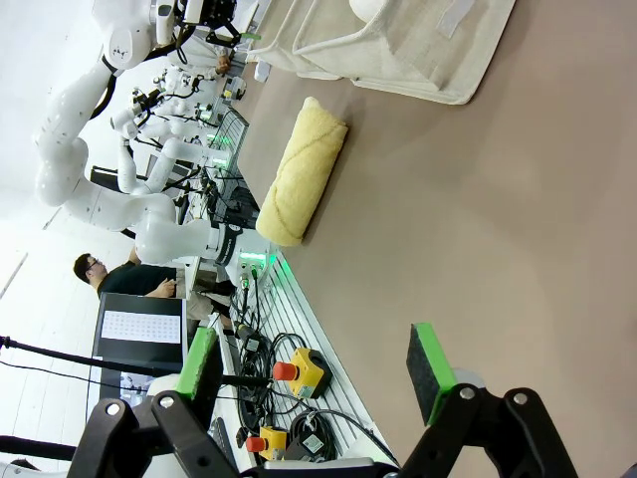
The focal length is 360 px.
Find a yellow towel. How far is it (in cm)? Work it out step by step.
Position in the image: (315, 143)
Endpoints: (275, 243), (327, 112)
Apparent span = √((327 - 275)² + (243 - 112)²) = 141 px
Actual span ≈ 21.6 cm
Distance from the camera = focal length · actual span / apparent span = 360 · 21.6 / 141 = 55.1 cm
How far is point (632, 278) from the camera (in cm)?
16.5
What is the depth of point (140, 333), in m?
1.219
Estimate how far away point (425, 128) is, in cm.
37.7
